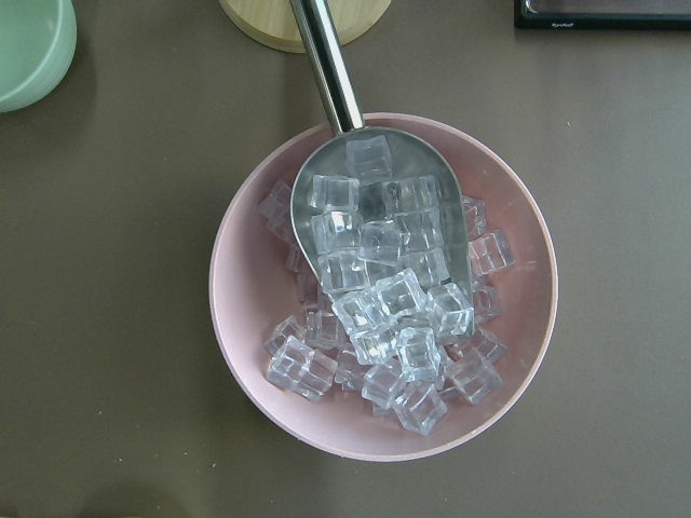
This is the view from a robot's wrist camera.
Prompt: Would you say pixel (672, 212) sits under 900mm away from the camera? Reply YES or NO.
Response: YES.

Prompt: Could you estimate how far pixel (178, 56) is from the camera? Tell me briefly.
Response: I'd estimate 401mm.

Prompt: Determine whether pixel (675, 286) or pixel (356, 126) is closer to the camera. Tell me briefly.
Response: Pixel (356, 126), it seems.

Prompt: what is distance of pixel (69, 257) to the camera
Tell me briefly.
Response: Roughly 401mm from the viewpoint.

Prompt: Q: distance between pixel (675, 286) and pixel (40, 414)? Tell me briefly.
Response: About 514mm.

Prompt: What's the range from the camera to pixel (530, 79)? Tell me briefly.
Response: Its depth is about 393mm.

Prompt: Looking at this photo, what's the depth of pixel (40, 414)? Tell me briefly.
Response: Its depth is about 400mm.

